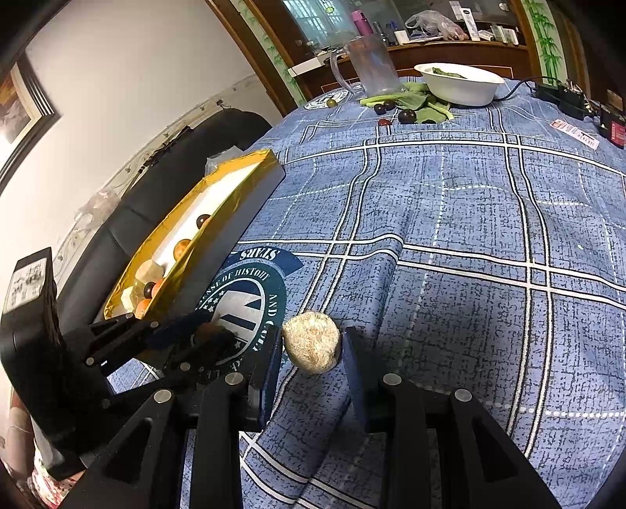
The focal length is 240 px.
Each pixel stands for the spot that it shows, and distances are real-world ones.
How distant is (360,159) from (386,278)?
0.17 metres

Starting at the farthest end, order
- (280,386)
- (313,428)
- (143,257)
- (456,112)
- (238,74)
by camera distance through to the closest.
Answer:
1. (238,74)
2. (143,257)
3. (456,112)
4. (280,386)
5. (313,428)

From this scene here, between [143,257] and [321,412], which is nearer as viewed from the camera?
[321,412]

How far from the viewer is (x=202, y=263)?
0.22 metres

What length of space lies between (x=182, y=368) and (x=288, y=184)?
0.24 m

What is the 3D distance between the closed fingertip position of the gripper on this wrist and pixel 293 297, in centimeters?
4.9

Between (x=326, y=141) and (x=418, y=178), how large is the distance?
0.17 metres

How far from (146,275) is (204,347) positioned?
0.652 ft

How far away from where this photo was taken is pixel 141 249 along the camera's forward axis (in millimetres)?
313

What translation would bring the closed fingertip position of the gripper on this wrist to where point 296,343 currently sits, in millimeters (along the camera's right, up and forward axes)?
(-7, 0, -16)

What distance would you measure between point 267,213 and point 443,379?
0.782 feet

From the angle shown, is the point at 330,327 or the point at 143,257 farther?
the point at 143,257

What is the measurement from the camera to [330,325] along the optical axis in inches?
4.70

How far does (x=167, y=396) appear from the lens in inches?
2.48

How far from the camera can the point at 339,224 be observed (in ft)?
0.66

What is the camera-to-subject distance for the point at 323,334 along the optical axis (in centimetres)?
11.5

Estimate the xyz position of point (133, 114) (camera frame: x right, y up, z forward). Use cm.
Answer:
(-95.6, 84.6, 83.2)

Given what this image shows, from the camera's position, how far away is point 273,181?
29.1cm

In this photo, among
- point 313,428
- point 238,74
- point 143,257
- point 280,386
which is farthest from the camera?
point 238,74

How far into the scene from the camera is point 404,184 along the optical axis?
189mm

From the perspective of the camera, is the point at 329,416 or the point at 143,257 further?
the point at 143,257

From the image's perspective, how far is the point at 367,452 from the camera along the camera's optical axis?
3.54 inches

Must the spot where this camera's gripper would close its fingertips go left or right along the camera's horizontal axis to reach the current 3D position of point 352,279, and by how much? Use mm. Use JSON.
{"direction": "right", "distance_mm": 28}

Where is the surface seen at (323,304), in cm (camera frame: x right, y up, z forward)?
(0.9, -2.3, 15.9)

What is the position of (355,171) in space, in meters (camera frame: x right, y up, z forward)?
(0.049, 0.106, 0.241)

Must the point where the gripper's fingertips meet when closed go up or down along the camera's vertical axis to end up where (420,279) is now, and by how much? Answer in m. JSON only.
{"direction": "up", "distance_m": 0.031}

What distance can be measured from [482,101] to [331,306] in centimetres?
36.9
